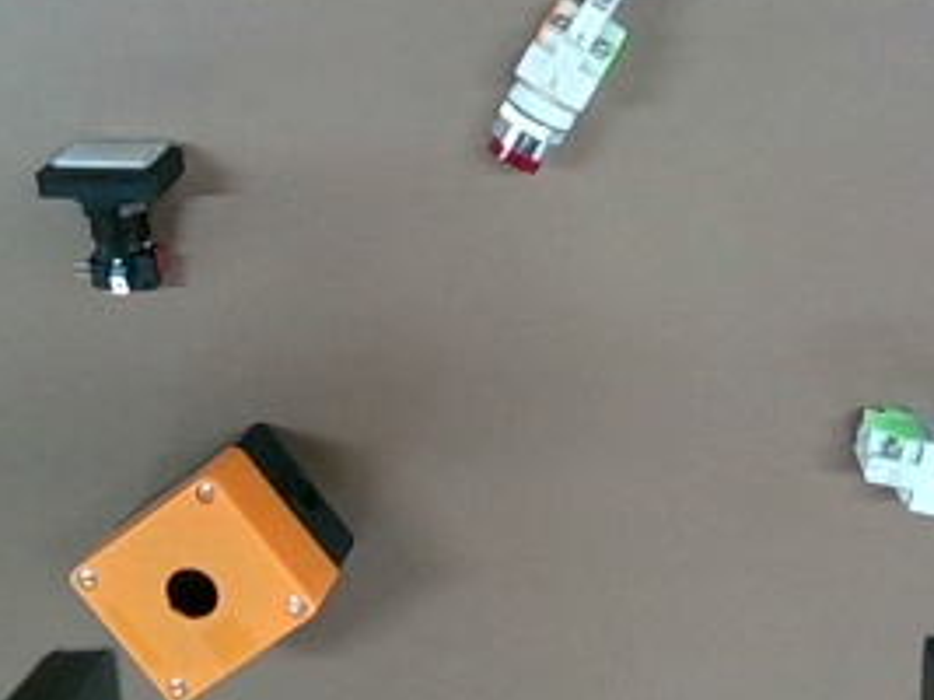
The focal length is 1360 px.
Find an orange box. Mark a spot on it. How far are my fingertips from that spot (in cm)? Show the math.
Where the fingertips would meet: at (531, 675), depth ≈ 16.4 cm
Orange box: at (229, 565), depth ≈ 53.4 cm
Forward = object depth - fingertip depth = 53.4 - 16.4 = 37.0 cm
Right of the fingertips ≈ -14.3 cm
Down from the fingertips ≈ 9.7 cm
Distance = sqrt(forward^2 + right^2 + down^2) = sqrt(37.0^2 + (-14.3)^2 + 9.7^2) = 40.8 cm
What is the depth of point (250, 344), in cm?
58.5
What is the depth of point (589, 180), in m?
0.564
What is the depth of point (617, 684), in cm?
60.3
